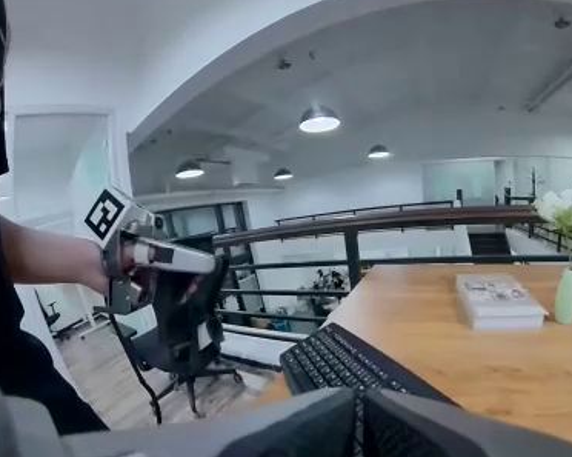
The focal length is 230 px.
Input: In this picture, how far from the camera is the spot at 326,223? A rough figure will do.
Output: 120 cm.
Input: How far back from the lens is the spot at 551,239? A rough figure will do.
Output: 242 cm.
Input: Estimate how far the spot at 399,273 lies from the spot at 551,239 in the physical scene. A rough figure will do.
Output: 448 cm.
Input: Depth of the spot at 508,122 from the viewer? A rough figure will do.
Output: 373 cm.
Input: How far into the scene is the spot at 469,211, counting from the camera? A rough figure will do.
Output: 79 cm.
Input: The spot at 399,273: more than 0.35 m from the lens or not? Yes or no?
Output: Yes.
